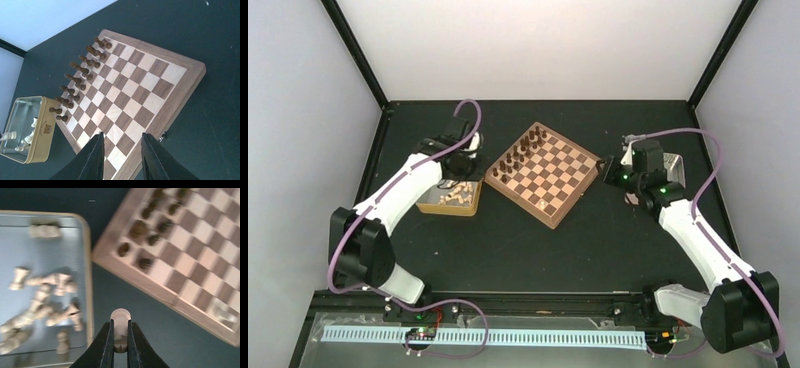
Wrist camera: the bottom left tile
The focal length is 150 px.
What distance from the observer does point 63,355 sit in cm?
20.9

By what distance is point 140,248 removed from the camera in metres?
0.215

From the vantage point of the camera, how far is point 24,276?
0.661ft

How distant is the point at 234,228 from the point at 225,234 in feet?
0.071

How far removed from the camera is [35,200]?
8.41 inches

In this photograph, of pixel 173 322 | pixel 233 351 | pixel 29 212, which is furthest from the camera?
pixel 233 351

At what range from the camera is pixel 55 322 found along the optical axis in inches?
7.86

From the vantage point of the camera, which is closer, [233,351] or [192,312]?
[192,312]

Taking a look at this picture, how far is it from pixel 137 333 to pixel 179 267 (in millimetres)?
179

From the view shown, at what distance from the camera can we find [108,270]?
0.232 m

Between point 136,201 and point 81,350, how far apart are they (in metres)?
0.239

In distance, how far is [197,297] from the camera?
0.231 m

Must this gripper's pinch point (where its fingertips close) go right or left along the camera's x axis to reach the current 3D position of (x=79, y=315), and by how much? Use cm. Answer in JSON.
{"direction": "left", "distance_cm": 6.0}

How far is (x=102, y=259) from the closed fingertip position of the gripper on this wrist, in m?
0.129

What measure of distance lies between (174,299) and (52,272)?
186mm

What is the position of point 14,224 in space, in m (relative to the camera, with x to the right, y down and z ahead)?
(-0.143, -0.074, 0.196)

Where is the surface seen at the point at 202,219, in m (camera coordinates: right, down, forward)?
(0.131, -0.094, 0.231)

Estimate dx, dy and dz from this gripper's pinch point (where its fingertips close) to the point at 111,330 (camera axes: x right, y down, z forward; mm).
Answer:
(-5, -6, -19)

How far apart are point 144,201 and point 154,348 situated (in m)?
0.235

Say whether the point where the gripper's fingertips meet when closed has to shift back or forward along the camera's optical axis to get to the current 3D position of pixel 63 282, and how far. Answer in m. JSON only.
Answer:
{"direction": "forward", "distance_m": 0.111}

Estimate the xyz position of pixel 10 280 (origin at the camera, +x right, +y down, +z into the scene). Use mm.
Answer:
(-156, 3, 207)

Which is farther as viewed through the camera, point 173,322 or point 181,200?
point 173,322

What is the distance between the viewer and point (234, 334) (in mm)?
245

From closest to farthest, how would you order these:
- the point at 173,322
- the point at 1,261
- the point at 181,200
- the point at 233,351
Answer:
the point at 1,261, the point at 181,200, the point at 173,322, the point at 233,351

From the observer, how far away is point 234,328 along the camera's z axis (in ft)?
0.803

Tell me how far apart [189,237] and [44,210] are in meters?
0.224
